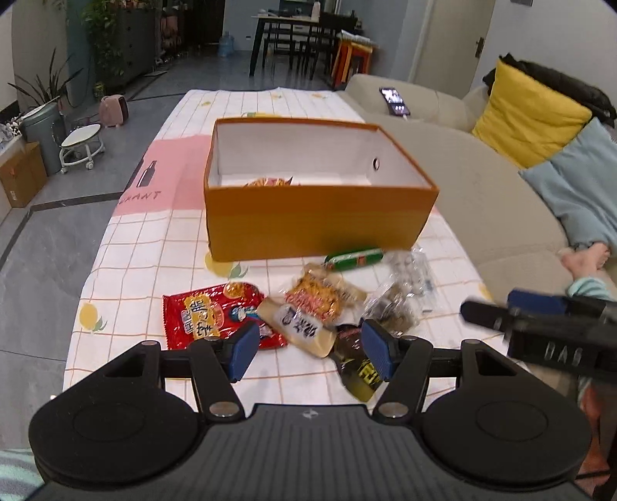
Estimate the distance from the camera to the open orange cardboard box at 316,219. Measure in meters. 0.34 metres
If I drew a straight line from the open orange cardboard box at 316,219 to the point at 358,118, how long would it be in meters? 0.65 metres
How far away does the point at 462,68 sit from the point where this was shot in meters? 2.13 metres
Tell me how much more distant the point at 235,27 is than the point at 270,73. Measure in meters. 0.59 metres
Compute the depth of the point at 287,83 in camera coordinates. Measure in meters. 2.62 metres
